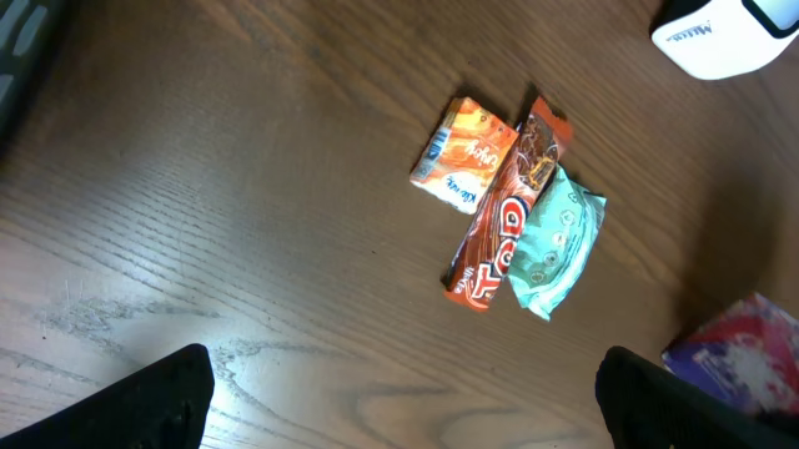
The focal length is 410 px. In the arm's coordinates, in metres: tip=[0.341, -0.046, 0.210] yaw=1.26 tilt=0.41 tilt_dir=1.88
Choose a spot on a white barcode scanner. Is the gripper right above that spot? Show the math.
White barcode scanner: pixel (722, 36)
Spot straight below the gripper: (299, 208)
Gap right in the picture ≈ 0.320 m
Gap up in the picture ≈ 0.133 m
Picture right, in the arm's axes = (cos(yaw), sin(yaw)) = (cos(1.26), sin(1.26)) = (0.306, 0.952)
Picture up, in the arm's axes = (-sin(yaw), cos(yaw)) = (-0.952, 0.306)
Move = gap right * picture right + gap up * picture up = 0.320 * (0.306, 0.952) + 0.133 * (-0.952, 0.306) = (-0.029, 0.345) m
New position = tip + move = (0.341, -0.046) + (-0.029, 0.345) = (0.312, 0.299) m
Length of the move = sqrt((-0.029)^2 + 0.345^2) = 0.346 m
Lined up (within 0.02 m)? 0.346 >= 0.02, so no
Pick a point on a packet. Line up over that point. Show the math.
Packet: pixel (481, 262)
Spot straight below the gripper: (299, 208)
Gap right in the picture ≈ 0.141 m
Gap up in the picture ≈ -0.047 m
Picture right, in the arm's axes = (cos(yaw), sin(yaw)) = (cos(1.26), sin(1.26)) = (0.306, 0.952)
Picture up, in the arm's axes = (-sin(yaw), cos(yaw)) = (-0.952, 0.306)
Move = gap right * picture right + gap up * picture up = 0.141 * (0.306, 0.952) + (-0.047) * (-0.952, 0.306) = (0.088, 0.120) m
New position = tip + move = (0.341, -0.046) + (0.088, 0.120) = (0.429, 0.074) m
Length of the move = sqrt(0.088^2 + 0.120^2) = 0.149 m
Lined up before moving (within 0.02 m)? 0.149 >= 0.02, so no
